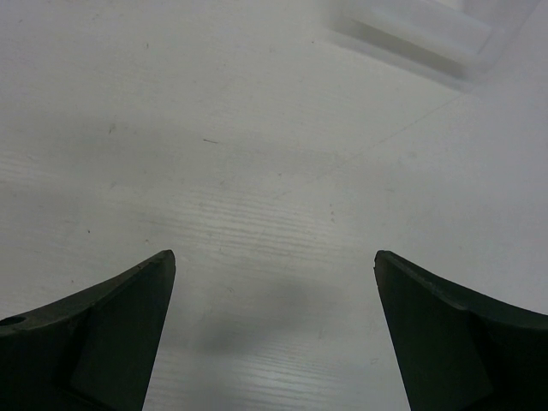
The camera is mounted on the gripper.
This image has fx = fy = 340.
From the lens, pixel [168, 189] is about 21 cm away.
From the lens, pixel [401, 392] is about 21 cm away.
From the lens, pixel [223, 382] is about 19 cm away.
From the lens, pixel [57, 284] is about 19 cm away.
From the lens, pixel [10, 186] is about 19 cm away.
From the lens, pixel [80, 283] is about 19 cm away.
